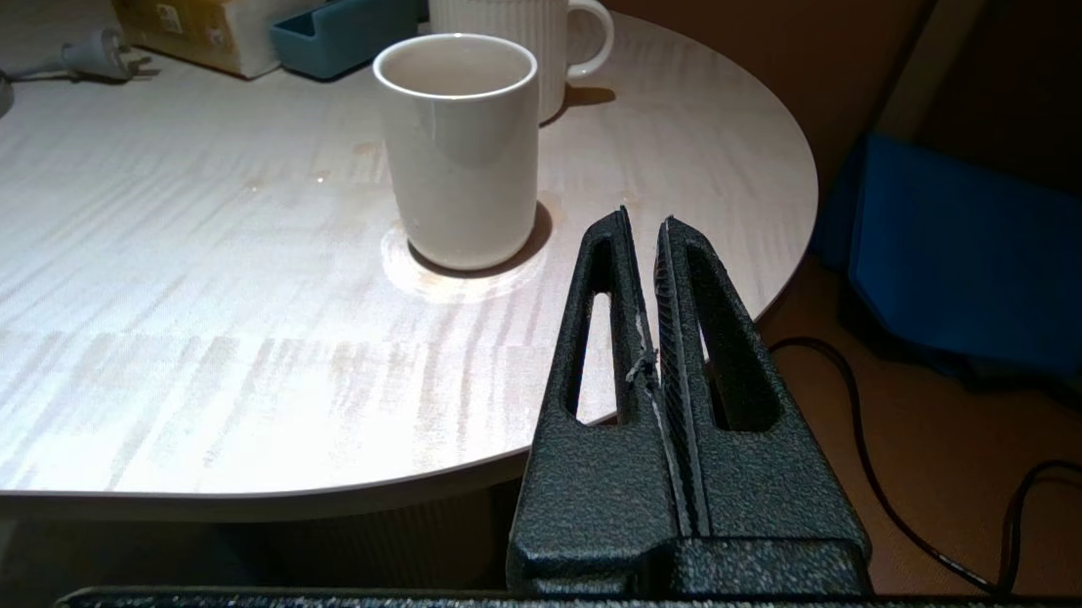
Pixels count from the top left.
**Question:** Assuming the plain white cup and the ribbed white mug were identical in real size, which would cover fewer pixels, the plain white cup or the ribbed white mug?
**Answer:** the ribbed white mug

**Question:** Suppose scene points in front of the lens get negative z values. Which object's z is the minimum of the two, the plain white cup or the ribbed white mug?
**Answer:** the ribbed white mug

